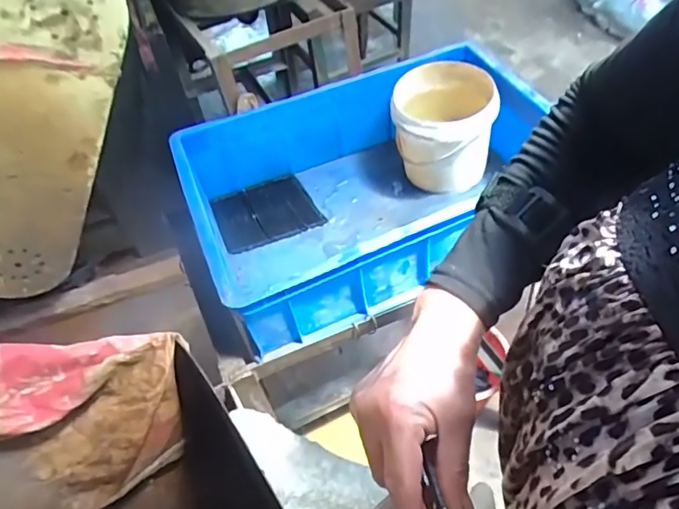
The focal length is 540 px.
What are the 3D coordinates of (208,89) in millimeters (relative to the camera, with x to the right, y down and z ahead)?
(-436, -554, 1841)

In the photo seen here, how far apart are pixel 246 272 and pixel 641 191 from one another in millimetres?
625

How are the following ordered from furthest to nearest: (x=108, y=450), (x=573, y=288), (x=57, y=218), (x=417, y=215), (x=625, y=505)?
(x=57, y=218), (x=417, y=215), (x=108, y=450), (x=573, y=288), (x=625, y=505)

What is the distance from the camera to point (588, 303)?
234 mm

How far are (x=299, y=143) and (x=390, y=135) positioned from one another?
186 mm

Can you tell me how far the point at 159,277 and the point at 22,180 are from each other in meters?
0.48

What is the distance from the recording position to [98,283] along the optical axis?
1.59 metres

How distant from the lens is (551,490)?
0.22 meters

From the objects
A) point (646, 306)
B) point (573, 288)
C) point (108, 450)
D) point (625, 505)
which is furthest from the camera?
point (108, 450)

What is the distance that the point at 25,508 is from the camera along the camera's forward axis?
1.500ft

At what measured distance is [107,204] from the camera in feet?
5.07

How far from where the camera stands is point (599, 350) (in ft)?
0.73

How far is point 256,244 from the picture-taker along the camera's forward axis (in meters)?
0.84

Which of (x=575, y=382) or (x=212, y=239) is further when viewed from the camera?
(x=212, y=239)

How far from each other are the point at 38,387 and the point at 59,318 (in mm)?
1224

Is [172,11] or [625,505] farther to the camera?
[172,11]

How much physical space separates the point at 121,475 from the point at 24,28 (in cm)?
89.6

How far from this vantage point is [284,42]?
4.345 ft

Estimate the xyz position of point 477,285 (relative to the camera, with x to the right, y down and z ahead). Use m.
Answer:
(0.093, 0.021, 0.361)

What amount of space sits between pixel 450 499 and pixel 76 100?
1.12 metres

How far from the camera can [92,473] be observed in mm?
501

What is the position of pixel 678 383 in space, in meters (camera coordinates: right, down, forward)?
(0.125, 0.048, 0.193)

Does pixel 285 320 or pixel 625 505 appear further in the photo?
pixel 285 320
